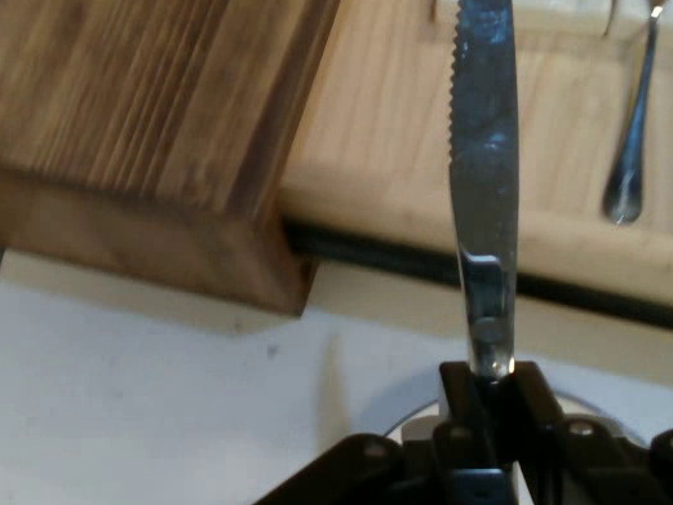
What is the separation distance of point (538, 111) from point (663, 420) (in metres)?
0.192

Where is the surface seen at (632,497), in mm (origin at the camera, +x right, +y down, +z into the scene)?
(40, 34, 106)

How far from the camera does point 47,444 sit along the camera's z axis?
1.493 feet

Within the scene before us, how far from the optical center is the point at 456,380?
0.549 ft

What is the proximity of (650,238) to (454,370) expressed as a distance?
0.199 m

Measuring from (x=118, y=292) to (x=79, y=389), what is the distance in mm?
63

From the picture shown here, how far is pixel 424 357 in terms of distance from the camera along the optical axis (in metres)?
0.448

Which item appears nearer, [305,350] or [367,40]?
[305,350]

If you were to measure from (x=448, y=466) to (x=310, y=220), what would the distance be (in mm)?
276

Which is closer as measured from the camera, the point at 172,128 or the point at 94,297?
the point at 172,128

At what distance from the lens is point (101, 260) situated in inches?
18.66

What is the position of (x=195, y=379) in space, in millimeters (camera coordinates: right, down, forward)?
(-83, 75, 460)

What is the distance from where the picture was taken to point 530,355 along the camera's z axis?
17.30 inches

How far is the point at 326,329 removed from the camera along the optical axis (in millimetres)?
462

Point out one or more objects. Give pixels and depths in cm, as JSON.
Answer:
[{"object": "table knife", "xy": [483, 182], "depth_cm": 16.2}]

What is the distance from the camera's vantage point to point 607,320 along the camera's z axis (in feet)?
1.454

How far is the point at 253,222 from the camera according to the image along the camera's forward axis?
1.149 feet

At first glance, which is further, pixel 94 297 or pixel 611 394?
pixel 94 297
